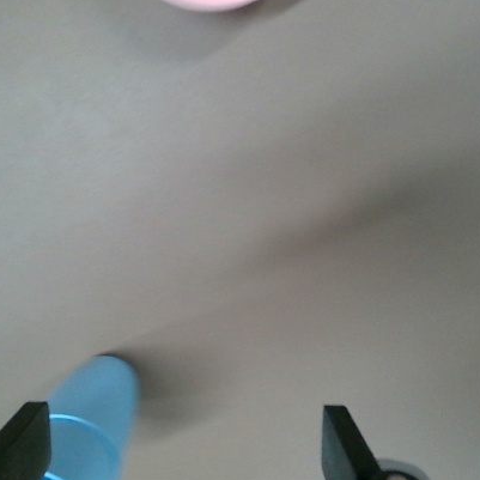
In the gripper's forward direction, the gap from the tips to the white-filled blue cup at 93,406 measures 17.8 centimetres.
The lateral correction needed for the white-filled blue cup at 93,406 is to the left.
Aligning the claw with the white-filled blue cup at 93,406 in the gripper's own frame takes 8.3 centimetres left and 8.2 centimetres down.
